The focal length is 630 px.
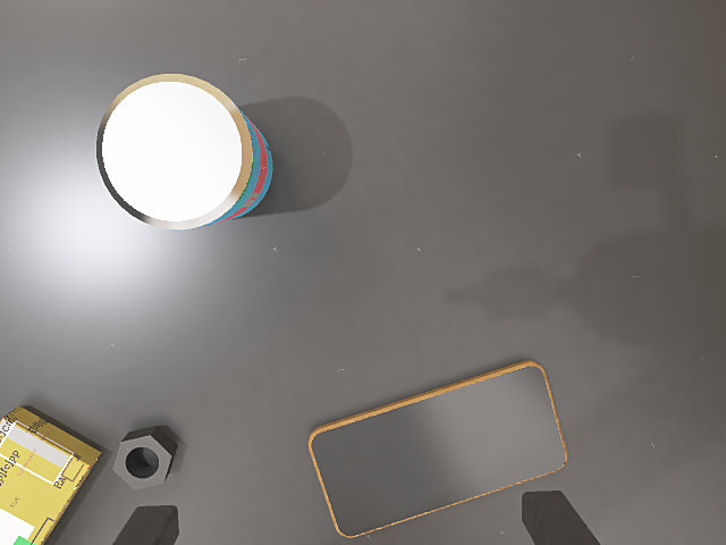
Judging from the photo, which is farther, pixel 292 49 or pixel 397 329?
pixel 397 329

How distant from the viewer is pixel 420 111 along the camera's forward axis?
390 mm

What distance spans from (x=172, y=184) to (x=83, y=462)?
210 millimetres

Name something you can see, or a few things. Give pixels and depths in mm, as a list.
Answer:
- box (38, 476): 380 mm
- can (182, 153): 266 mm
- nut (138, 471): 396 mm
- phone (438, 449): 408 mm

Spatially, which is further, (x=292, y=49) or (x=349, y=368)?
(x=349, y=368)

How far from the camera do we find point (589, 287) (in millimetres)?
411

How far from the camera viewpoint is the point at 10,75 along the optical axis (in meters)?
0.372

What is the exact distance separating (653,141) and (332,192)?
20.8cm

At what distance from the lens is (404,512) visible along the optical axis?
412mm

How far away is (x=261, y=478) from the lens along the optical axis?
0.412 meters

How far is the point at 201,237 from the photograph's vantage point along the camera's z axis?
1.282ft

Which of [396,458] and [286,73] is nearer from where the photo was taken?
[286,73]

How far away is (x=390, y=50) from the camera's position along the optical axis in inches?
15.15

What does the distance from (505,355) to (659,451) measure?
128 millimetres

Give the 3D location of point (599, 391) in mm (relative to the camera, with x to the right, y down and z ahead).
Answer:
(158, 79, 420)

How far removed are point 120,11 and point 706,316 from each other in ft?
1.370

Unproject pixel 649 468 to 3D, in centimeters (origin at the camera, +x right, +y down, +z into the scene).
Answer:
(19.6, 13.4, 42.9)

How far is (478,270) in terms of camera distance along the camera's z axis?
40.5 centimetres
